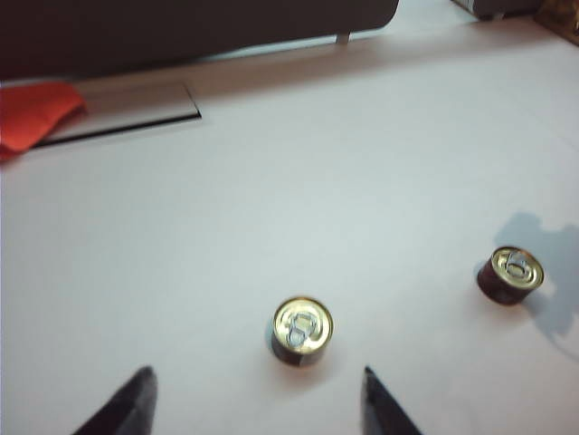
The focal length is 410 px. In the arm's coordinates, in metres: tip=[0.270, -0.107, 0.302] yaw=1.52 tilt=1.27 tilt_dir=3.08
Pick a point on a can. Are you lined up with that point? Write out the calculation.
Can: at (511, 274)
Spot straight below the gripper: below the picture
Error right in the picture ≈ 0.242 m
Error up in the picture ≈ 0.218 m
Picture right, in the arm's axes = (cos(yaw), sin(yaw)) = (cos(1.52), sin(1.52)) = (0.051, 0.999)
Picture up, in the arm's axes = (-sin(yaw), cos(yaw)) = (-0.999, 0.051)
Move = error right · picture right + error up · picture up = 0.242 · (0.051, 0.999) + 0.218 · (-0.999, 0.051) = (-0.205, 0.253) m
Target = tip + move = (0.270, -0.107) + (-0.205, 0.253) = (0.065, 0.146) m
Length of the move = √((-0.205)² + 0.253²) = 0.326 m
Lined up (within 0.02 m)? 0.326 ≥ 0.02, so no
